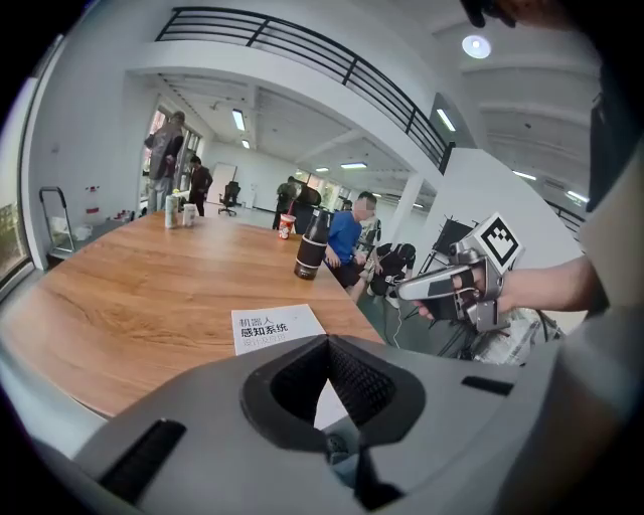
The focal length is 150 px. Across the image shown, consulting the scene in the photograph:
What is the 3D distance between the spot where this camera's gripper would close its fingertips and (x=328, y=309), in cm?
33.2

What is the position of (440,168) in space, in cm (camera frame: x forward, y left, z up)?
(292.9, -288.3, 228.8)

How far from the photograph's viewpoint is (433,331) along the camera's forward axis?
1.801m

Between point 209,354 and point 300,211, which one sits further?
point 300,211

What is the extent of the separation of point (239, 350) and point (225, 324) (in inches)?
2.89

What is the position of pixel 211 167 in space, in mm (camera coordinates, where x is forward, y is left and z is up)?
(4498, 4324, 3535)

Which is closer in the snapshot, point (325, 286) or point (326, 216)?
point (326, 216)

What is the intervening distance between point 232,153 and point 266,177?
162.2 centimetres

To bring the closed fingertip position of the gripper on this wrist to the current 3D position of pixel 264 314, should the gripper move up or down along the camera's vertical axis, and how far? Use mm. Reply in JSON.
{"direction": "down", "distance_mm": 70}

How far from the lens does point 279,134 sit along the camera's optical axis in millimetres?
3430

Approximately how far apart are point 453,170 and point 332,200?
12.294 ft

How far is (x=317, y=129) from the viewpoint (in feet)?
9.074

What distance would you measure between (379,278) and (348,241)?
997 mm

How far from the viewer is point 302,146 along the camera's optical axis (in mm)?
3951

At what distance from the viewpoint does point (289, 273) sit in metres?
0.543

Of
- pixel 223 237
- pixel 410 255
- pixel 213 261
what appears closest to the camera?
pixel 213 261

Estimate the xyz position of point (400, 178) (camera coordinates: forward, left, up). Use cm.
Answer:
(361.0, -207.0, 221.6)

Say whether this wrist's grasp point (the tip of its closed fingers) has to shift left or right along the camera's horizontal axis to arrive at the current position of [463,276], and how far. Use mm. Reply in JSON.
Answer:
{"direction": "right", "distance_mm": 176}

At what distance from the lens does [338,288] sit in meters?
0.566

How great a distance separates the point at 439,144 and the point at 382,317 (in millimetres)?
4166

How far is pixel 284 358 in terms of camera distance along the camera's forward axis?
0.071 meters

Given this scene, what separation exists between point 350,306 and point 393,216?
10.412ft

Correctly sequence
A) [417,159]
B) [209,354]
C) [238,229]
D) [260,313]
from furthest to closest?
[417,159] → [238,229] → [260,313] → [209,354]

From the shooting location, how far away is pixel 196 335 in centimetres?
21.4

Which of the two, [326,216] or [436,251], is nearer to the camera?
[326,216]

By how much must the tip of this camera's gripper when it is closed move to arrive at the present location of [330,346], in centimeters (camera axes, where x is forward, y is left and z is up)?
(-1.2, 0.4, -0.7)

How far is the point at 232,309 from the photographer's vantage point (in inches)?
12.10
